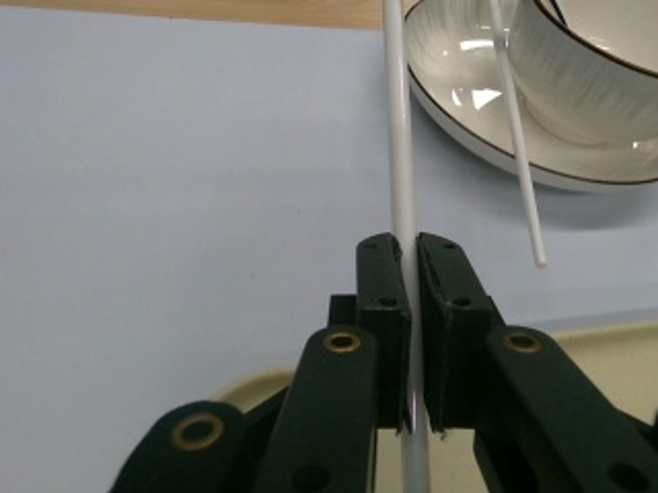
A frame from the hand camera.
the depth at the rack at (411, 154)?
No rack in view, so I can't say.
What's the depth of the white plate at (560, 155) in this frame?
Approximately 24.0 centimetres.
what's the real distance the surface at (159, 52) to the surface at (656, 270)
It's about 29.4 centimetres.
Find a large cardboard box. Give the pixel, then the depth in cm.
The camera can't see the large cardboard box from here.
